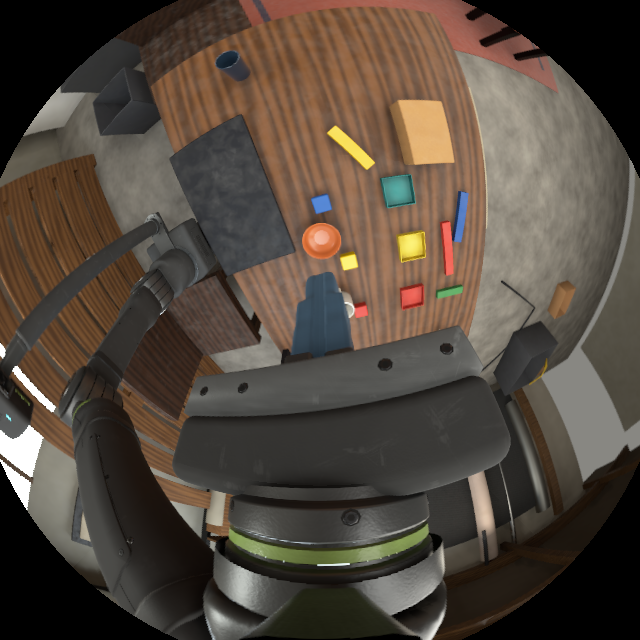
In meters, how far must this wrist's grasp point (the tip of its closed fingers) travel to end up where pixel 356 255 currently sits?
0.590

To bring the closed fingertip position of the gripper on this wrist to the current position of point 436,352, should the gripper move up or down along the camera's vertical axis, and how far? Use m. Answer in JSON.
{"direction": "down", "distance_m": 0.036}

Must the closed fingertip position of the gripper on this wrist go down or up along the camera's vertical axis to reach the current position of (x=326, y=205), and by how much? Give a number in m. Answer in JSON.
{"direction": "up", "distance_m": 0.310}

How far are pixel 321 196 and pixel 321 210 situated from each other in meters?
0.043

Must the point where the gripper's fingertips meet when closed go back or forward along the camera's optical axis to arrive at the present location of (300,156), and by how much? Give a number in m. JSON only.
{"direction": "forward", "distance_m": 0.327}

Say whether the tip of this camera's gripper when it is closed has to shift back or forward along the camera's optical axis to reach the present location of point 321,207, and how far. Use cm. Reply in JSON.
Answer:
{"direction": "forward", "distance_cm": 40.6}

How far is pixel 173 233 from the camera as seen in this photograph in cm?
53.9

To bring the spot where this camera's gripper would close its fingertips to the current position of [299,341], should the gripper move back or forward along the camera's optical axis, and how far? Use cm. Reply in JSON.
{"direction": "back", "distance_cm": 5.3}

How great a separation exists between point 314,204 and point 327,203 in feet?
0.125

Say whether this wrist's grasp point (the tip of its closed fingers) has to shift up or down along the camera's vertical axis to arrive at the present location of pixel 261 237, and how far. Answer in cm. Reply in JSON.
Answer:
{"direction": "up", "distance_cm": 24.2}

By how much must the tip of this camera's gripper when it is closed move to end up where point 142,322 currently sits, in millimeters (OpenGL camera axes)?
(-396, -31, -199)

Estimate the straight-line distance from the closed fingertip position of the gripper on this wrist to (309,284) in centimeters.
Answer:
1.8

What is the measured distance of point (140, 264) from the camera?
4.706 feet

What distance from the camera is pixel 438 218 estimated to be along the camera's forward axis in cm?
59.0

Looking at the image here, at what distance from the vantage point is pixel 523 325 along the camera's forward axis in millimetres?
1978

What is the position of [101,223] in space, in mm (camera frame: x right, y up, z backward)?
(-1798, 794, -920)

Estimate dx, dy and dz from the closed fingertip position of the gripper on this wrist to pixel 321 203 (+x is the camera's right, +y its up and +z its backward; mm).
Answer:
(2, 314, -398)

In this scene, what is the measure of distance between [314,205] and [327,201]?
40 millimetres

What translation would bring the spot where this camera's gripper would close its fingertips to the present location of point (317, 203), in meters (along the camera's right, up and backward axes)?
(-0.010, 0.314, -0.398)

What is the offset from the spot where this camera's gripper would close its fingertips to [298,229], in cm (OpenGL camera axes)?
(-7.1, 26.5, -48.1)
